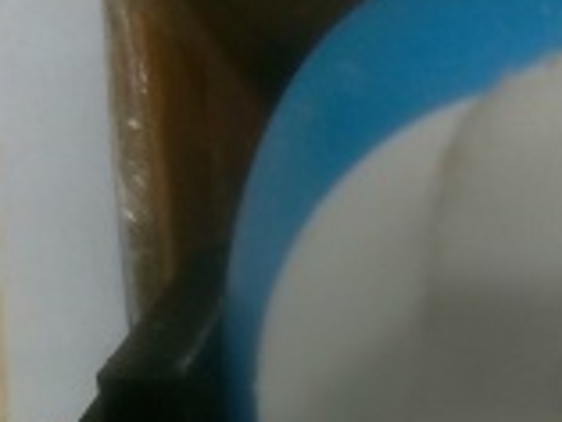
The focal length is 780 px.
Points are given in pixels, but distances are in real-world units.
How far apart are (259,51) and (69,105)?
6.11 inches

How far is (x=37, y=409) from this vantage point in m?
0.297

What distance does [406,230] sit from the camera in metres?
0.062

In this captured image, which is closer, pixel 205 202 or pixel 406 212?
pixel 406 212

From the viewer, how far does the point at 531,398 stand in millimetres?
57

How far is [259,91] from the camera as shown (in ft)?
0.521

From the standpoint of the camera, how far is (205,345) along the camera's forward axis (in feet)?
0.259

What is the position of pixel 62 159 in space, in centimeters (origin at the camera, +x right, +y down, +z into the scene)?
(-7.7, -1.8, 29.5)

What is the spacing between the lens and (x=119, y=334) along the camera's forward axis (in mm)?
288

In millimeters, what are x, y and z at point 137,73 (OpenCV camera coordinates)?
(-18, -18, 107)

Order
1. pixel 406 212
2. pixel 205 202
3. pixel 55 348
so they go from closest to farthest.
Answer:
pixel 406 212, pixel 205 202, pixel 55 348

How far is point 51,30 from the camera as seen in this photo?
0.975 ft

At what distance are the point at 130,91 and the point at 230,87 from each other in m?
0.039

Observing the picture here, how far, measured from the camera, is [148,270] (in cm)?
8.8

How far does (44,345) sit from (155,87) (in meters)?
0.210

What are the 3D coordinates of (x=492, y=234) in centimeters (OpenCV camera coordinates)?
(1.6, 0.2, 5.9)

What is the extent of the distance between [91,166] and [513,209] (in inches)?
9.77

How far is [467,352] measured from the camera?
0.059 m

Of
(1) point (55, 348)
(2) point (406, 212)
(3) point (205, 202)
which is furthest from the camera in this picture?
(1) point (55, 348)

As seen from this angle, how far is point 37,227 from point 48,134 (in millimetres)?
34

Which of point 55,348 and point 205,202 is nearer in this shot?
point 205,202
